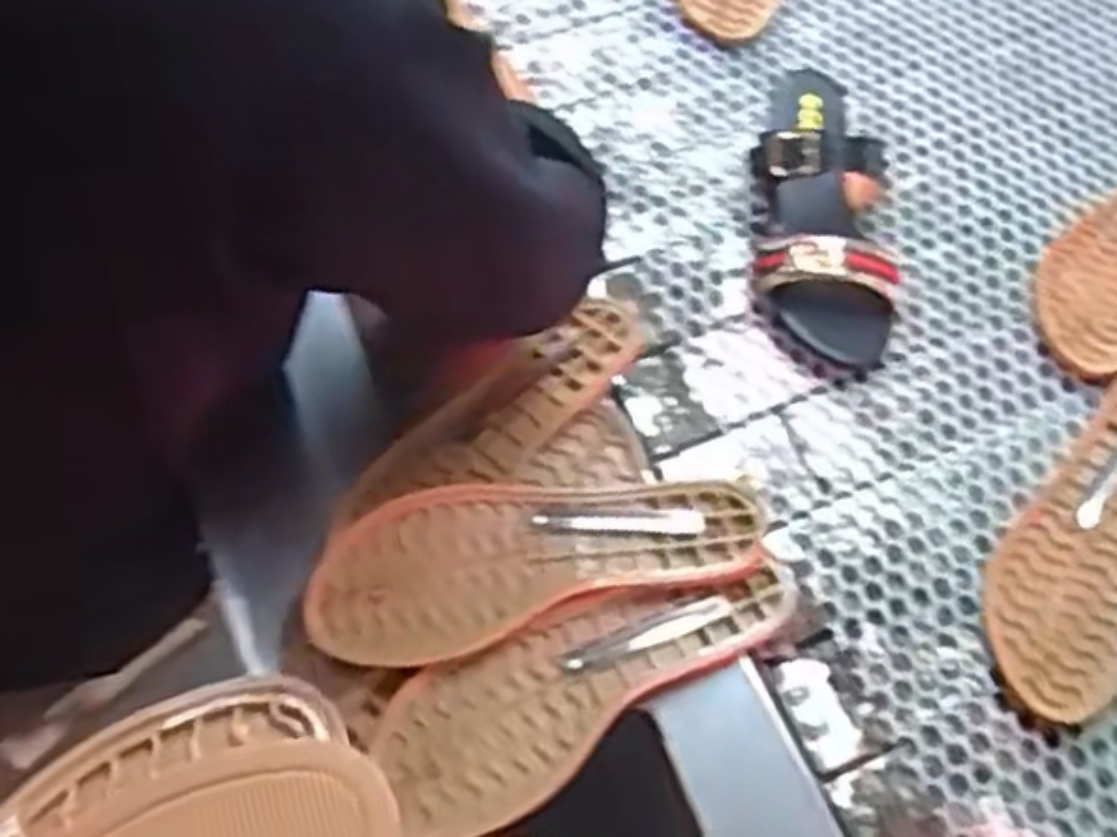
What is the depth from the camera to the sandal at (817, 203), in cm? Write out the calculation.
Edge pixels: (826, 76), (824, 366)
Physical size across the line of sight ≈ 18.7 cm
Size in the image = √((826 − 824)² + (366 − 76)²) = 290 px
Focal length ≈ 1240 px
Depth = focal length × physical size ÷ size in the image = 1240 × 18.7 ÷ 290 = 80.0 cm
